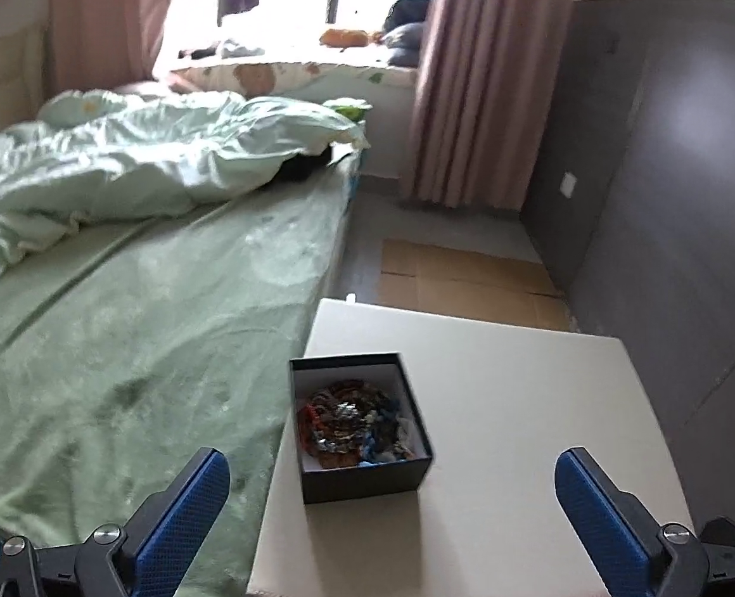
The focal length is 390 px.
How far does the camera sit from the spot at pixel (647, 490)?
The depth is 29.7 centimeters.

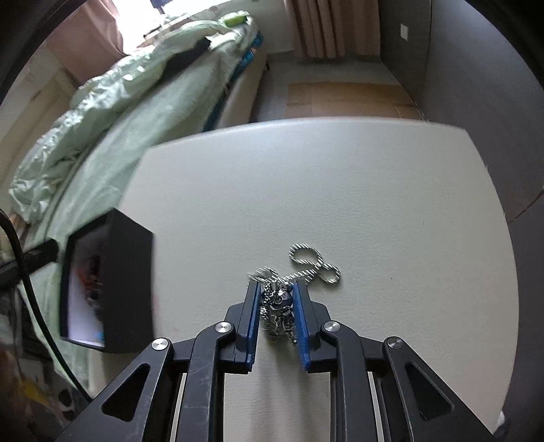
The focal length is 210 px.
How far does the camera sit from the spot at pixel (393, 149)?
The depth is 16.2 centimeters.

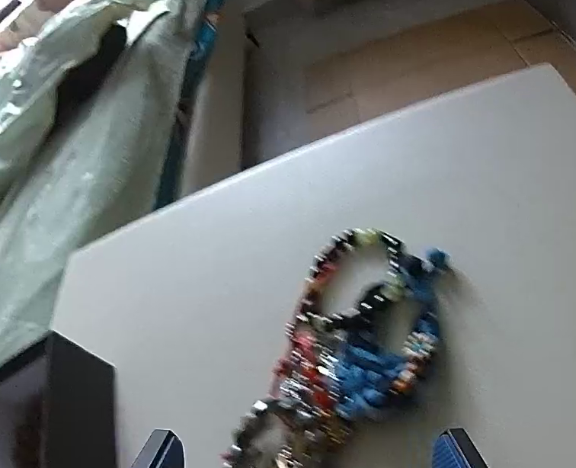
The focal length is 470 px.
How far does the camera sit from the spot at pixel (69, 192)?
The depth is 53.6 centimeters.

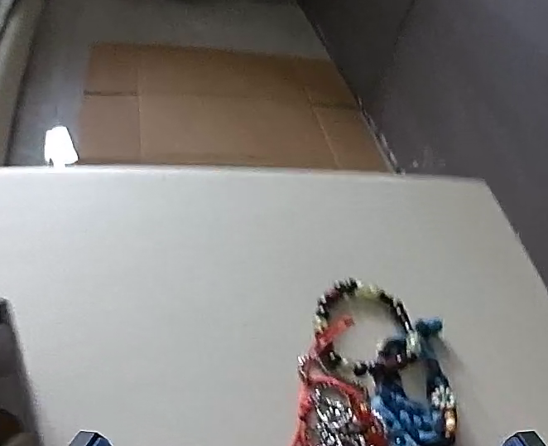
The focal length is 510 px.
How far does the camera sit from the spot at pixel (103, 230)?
The depth is 27.9 centimeters.

